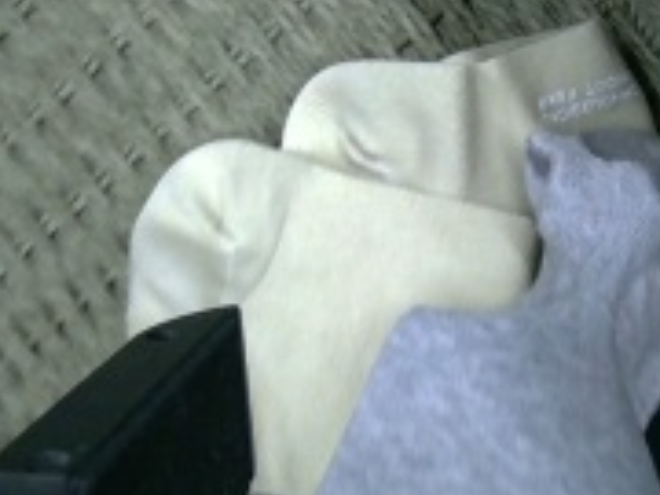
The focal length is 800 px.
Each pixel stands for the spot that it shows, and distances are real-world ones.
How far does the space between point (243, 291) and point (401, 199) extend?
4.4 cm

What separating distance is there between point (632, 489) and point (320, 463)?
0.072m

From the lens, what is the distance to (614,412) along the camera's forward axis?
0.148 metres

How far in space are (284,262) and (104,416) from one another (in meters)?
0.119

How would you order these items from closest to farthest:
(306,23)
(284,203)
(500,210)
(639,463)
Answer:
(639,463) → (500,210) → (284,203) → (306,23)

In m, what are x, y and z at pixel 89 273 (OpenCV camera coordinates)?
(-0.065, 0.008, 0.238)

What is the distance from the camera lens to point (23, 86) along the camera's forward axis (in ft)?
0.799

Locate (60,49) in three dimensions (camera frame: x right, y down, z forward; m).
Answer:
(-0.071, -0.054, 0.241)

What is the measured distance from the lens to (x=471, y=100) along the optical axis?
184mm

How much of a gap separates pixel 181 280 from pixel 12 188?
0.068 metres

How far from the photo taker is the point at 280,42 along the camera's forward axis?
225 millimetres

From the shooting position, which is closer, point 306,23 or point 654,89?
point 654,89

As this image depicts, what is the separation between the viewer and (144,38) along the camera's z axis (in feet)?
0.769

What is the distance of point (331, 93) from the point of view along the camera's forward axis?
0.646 ft

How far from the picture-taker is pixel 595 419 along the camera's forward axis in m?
0.146

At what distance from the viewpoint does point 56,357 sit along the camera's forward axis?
0.791ft

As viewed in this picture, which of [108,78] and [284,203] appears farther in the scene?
[108,78]

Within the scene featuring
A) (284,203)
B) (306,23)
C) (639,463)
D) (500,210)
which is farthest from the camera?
(306,23)

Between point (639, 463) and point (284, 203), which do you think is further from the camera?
point (284, 203)

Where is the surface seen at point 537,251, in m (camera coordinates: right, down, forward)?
(0.046, 0.001, 0.174)

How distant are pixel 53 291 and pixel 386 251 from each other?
0.106 m

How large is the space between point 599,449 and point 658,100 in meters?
0.099

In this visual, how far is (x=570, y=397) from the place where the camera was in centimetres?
14.7
